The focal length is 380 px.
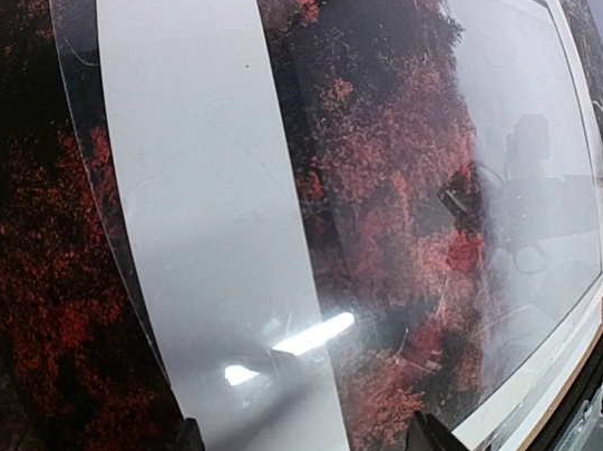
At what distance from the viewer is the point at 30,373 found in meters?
0.074

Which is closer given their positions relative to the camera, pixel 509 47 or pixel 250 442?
pixel 250 442

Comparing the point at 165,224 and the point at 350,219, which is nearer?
the point at 165,224

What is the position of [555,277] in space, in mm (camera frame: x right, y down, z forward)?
(173, 35, 220)

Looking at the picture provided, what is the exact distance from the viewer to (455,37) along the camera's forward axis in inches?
6.57

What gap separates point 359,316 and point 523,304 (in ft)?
0.414

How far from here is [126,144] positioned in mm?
90

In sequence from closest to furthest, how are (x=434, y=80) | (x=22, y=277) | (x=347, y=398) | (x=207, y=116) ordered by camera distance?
(x=22, y=277) < (x=207, y=116) < (x=347, y=398) < (x=434, y=80)

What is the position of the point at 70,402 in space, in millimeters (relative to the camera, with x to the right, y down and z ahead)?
(-60, 46, 79)

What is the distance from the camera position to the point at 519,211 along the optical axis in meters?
0.191

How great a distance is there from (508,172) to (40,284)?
211mm

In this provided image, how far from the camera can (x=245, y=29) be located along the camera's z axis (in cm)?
10.8

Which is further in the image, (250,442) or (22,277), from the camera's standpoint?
(250,442)

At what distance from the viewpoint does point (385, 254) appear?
134 mm

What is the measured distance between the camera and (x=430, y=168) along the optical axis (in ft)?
0.490

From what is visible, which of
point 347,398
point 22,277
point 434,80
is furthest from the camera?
point 434,80

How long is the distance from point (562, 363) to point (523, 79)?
206 mm

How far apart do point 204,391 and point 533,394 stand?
0.217 meters

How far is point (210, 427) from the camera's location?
0.098 m

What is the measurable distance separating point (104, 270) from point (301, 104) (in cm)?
7.7

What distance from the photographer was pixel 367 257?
129 millimetres

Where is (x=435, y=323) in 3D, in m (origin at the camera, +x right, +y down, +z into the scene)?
(0.055, 0.040, 0.148)
